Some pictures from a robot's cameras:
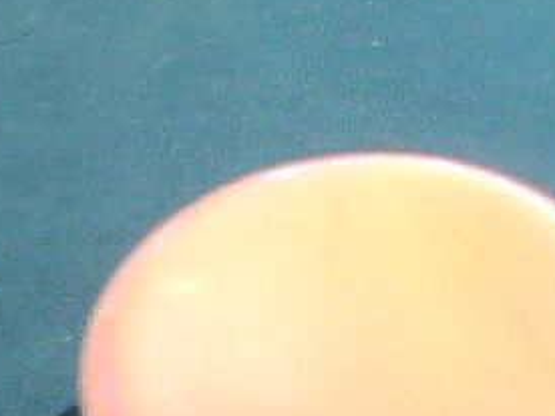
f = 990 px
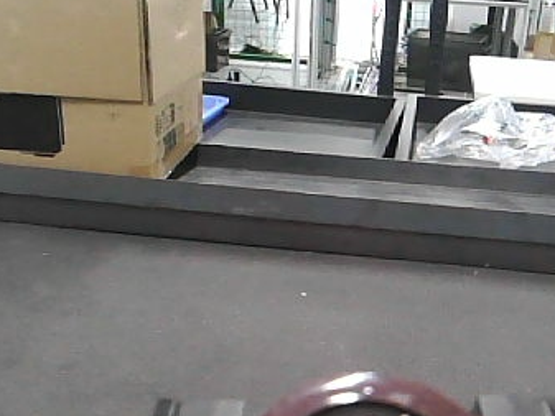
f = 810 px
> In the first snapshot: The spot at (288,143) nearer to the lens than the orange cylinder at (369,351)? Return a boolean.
False
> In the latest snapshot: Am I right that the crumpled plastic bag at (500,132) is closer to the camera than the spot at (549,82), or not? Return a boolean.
True
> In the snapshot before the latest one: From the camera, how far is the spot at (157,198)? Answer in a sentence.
The depth of the spot at (157,198) is 0.578 meters.
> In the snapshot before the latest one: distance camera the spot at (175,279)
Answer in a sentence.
Relative to the camera, the spot at (175,279) sits at a depth of 0.093 meters.
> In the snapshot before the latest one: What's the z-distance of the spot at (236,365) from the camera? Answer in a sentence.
Seen from the camera, the spot at (236,365) lies at a depth of 0.085 meters.
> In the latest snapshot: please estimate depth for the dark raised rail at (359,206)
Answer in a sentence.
The distance from the camera to the dark raised rail at (359,206) comes out to 0.961 meters.
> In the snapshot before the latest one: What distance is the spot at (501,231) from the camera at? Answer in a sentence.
The spot at (501,231) has a depth from the camera of 0.093 meters.
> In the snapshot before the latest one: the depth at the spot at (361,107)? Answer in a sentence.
The z-distance from the camera to the spot at (361,107) is 0.633 meters.
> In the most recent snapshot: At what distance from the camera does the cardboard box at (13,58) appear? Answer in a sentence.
The cardboard box at (13,58) lies at roughly 1.013 meters from the camera.
